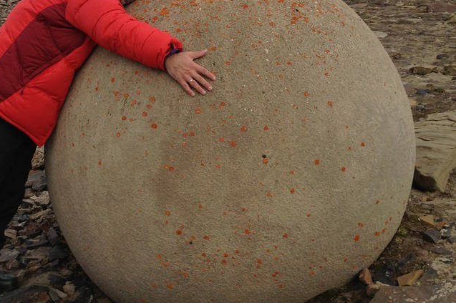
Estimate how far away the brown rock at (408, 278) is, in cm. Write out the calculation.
Endpoints: (396, 282), (422, 273)
Real span ≈ 14.5 cm
Span in the image = √((422 − 396)² + (282 − 273)²) = 28 px
Focal length ≈ 600 px
Depth = focal length × real span ÷ span in the image = 600 × 14.5 ÷ 28 = 310.7 cm
